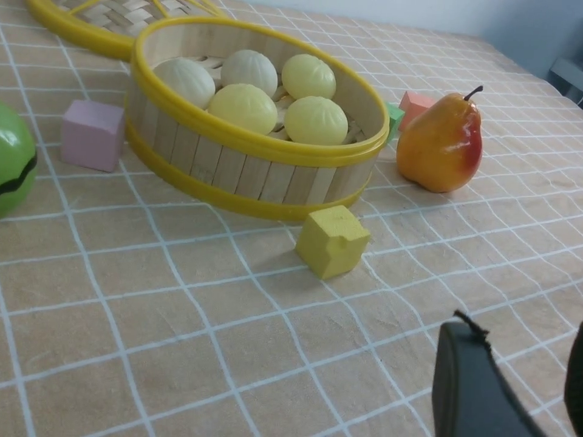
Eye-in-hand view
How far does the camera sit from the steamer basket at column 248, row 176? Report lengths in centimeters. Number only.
40.1

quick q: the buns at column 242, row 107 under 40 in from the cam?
Yes

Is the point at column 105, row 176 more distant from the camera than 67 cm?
No

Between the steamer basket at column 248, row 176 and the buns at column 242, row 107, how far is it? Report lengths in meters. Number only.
0.060

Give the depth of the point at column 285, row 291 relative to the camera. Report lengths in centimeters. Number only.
36.3

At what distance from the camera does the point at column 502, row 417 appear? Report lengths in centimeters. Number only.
8.2

